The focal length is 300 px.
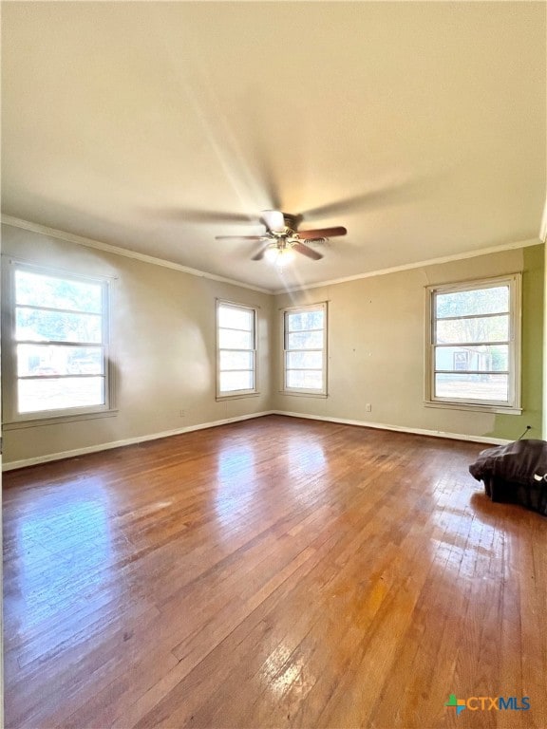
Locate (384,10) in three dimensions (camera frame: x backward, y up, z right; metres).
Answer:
(-1.35, 1.60, 0.50)

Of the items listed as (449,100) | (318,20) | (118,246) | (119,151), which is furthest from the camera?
(118,246)

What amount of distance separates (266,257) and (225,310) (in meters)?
1.74

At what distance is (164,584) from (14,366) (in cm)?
301

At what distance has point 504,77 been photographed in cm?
164

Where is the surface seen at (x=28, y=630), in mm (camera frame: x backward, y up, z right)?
(-1375, -1220, -1120)

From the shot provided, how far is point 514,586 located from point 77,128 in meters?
3.84

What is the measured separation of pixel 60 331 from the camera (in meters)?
3.64

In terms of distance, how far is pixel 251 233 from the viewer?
360cm

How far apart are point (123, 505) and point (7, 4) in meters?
3.00

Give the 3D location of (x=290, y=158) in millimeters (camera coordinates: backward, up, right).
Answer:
(-2260, 1555, 125)

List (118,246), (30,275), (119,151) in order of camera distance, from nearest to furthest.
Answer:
1. (119,151)
2. (30,275)
3. (118,246)

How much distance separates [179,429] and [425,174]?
4539 millimetres

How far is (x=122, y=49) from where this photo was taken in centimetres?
152

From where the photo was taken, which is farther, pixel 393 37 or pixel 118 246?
pixel 118 246

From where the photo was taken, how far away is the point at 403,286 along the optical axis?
4.87m

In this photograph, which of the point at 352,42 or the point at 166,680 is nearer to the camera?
the point at 166,680

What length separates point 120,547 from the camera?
6.45ft

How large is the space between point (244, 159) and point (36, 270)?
280 centimetres

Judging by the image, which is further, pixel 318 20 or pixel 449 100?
pixel 449 100

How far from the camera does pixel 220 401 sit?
5.56m

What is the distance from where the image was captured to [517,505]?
251cm

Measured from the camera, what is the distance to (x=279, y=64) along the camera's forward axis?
1.57 metres
